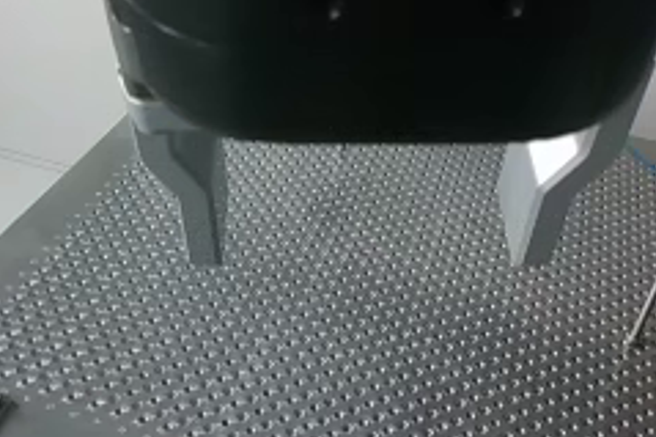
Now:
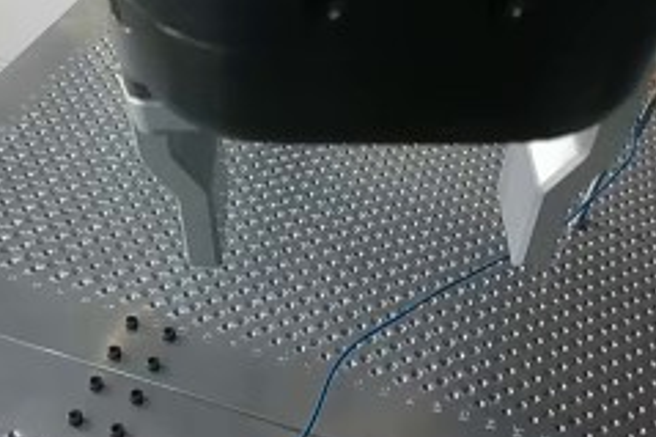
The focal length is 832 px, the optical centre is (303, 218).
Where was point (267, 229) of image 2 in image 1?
[308, 350]
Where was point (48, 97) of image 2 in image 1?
[92, 215]
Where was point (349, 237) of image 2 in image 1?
[394, 359]
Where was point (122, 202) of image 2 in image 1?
[162, 323]
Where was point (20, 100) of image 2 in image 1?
[66, 218]
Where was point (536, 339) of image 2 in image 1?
out of view
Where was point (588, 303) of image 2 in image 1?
[649, 431]
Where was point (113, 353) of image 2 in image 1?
out of view
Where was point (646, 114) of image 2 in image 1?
out of view
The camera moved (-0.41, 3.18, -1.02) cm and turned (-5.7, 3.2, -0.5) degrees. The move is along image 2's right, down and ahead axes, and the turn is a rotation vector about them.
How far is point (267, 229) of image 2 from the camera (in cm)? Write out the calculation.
Same point in image 1: (308, 350)
Lens distortion: small
Without the rotation = (308, 350) rotated by (5.7, -3.2, 0.5) degrees = (261, 266)
Shift in y = 266 - 229 = 37 px
Pixels from centre = 266 - 218 = 48 px
Depth = (focal length * move down - pixels from centre * move ahead) / shift = (832 * 3.18 - 48 * (-1.02)) / 37 = (2645.76 - (-48.96)) / 37 = 2694.72 / 37 = 72.8 cm
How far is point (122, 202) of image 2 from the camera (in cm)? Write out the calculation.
Same point in image 1: (162, 323)
Lens distortion: small
Without the rotation = (162, 323) rotated by (5.7, -3.2, 0.5) degrees = (114, 239)
Shift in y = 239 - 202 = 37 px
Pixels from centre = 239 - 218 = 21 px
Depth = (focal length * move down - pixels from centre * move ahead) / shift = (832 * 3.18 - 21 * (-1.02)) / 37 = (2645.76 - (-21.42)) / 37 = 2667.18 / 37 = 72.1 cm
